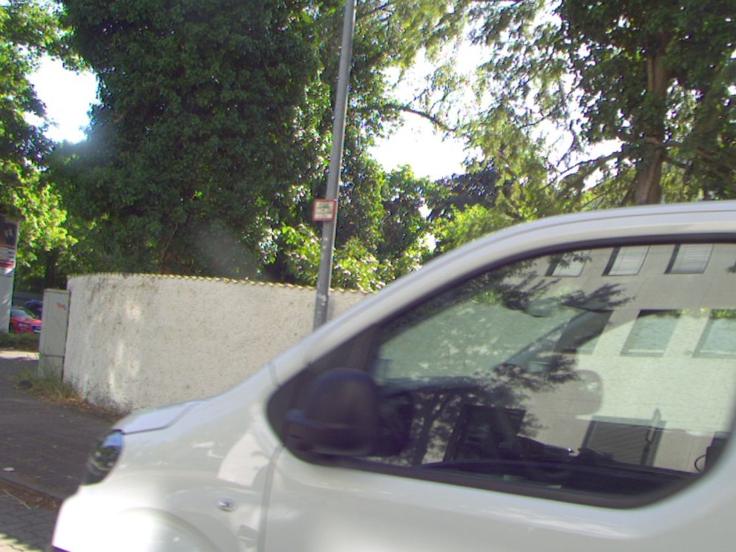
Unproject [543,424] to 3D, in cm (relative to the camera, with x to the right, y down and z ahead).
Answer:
(41, 33, 167)

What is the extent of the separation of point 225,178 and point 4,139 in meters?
11.0

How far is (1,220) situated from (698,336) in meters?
23.9

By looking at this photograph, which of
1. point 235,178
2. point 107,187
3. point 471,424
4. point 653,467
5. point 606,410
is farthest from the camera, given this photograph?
point 235,178

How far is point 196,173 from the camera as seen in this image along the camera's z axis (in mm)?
12056

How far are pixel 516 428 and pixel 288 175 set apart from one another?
11.2 m

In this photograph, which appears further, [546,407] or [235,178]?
[235,178]

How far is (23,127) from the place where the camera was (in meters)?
20.1

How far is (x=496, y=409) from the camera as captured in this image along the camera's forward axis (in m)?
2.06

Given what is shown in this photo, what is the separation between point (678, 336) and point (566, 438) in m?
0.39

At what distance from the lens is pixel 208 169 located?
1351 cm

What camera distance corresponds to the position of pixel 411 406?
175 cm

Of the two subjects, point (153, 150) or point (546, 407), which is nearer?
point (546, 407)

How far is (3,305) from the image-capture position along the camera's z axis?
22375mm

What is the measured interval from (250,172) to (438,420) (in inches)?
421

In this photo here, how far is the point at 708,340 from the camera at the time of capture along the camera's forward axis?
4.63ft

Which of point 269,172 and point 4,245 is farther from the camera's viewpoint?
point 4,245

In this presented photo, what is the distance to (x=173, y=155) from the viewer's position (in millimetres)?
11732

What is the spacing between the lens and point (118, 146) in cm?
1181

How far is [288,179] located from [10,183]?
10.3 metres

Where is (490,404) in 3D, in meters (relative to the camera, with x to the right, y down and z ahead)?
(0.37, 0.37, 2.16)

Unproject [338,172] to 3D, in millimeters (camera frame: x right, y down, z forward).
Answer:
(-267, -940, 7195)

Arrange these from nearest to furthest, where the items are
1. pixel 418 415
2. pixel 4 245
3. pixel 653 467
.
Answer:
pixel 418 415, pixel 653 467, pixel 4 245
